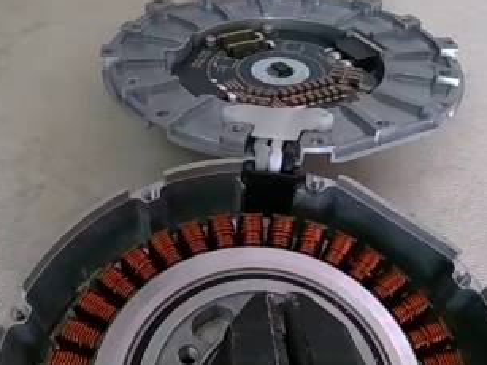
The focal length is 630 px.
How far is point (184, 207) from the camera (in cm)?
12.9
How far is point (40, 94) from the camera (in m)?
0.174
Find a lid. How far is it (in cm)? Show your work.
Location: (265, 72)
Endpoints: (102, 56), (458, 100)
Size in pixels = sqrt((458 - 102)^2 + (100 - 56)^2) = 359 px
Physical size ≈ 8.5 cm
Distance from the camera = focal length * physical size / size in pixels = 630 * 8.5 / 359 = 14.9 cm
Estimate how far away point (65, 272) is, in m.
0.118
